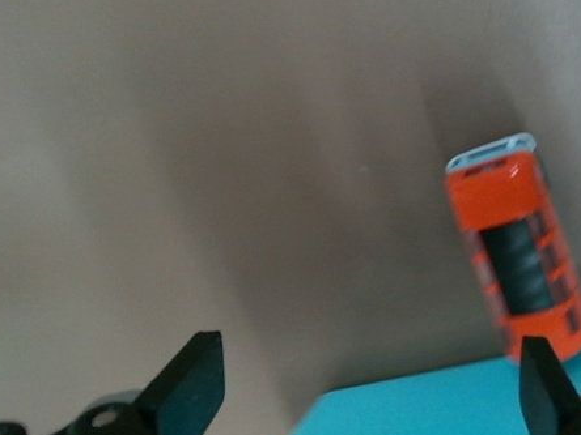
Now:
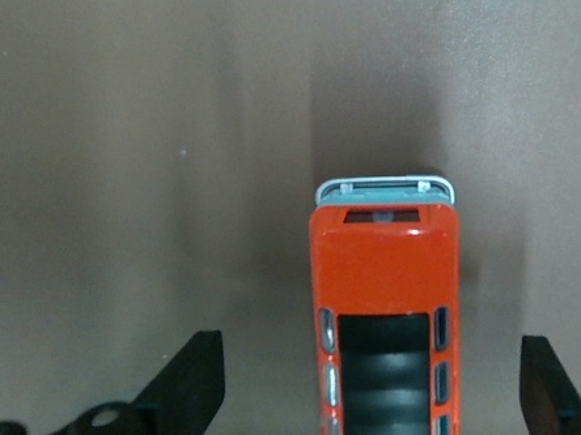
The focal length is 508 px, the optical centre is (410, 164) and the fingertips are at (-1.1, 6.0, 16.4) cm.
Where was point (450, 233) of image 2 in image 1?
[531, 163]
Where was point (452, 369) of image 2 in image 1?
[557, 246]
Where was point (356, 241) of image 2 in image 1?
[473, 187]
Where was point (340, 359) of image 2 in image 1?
[488, 256]
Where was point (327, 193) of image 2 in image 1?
[453, 166]
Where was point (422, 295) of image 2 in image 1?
[521, 207]
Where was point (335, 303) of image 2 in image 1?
[473, 225]
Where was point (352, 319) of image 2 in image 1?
[486, 231]
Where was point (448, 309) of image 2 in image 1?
[541, 210]
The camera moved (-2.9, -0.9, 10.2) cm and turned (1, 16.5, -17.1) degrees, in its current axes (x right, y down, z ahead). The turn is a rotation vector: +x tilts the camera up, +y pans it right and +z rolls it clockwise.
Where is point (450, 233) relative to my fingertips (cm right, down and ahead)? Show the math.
Same point in image 1: (531, 163)
Lens distortion: small
With the camera's turn undone = (531, 163) rotated by (-1, -16.5, 17.1) degrees = (378, 185)
Shift in x = 378 − 450 = -72 px
Pixels from centre = 378 − 410 = -32 px
Depth = (focal length × move right − pixels from centre × move ahead) ÷ shift = (508 × (-2.9) − (-32) × 10.2) ÷ (-72) = (-1473.2 − (-326.4)) ÷ (-72) = -1146.8 ÷ (-72) = 15.9 cm
Right of the camera = (x − centre x) × depth ÷ focal length = (450 − 410) × 15.9 ÷ 508 = 1.3 cm
Down from the camera = (y − centre y) × depth ÷ focal length = (233 − 164) × 15.9 ÷ 508 = 2.2 cm
Offset = (right, down, depth) − fingertips = (1.3, 2.2, 15.9) − (-1.1, 6.0, 16.4) = (2.4, -3.8, -0.5) cm
Between the fingers? no
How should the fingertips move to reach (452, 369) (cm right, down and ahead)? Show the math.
Same point in image 1: (557, 246)
Lens distortion: small
With the camera's turn undone = (557, 246) rotated by (-1, -16.5, 17.1) degrees = (378, 269)
Shift in y = 269 − 369 = -100 px
Pixels from centre = 269 − 164 = 105 px
Depth = (focal length × move down − pixels from centre × move ahead) ÷ shift = (508 × (-0.9) − 105 × 10.2) ÷ (-100) = (-457.2 − 1071) ÷ (-100) = -1528.2 ÷ (-100) = 15.3 cm
Right of the camera = (x − centre x) × depth ÷ focal length = (452 − 410) × 15.3 ÷ 508 = 1.3 cm
Down from the camera = (y − centre y) × depth ÷ focal length = (369 − 164) × 15.3 ÷ 508 = 6.2 cm
Offset = (right, down, depth) − fingertips = (1.3, 6.2, 15.3) − (-1.1, 6.0, 16.4) = (2.4, 0.2, -1.1) cm
Between the fingers? maybe
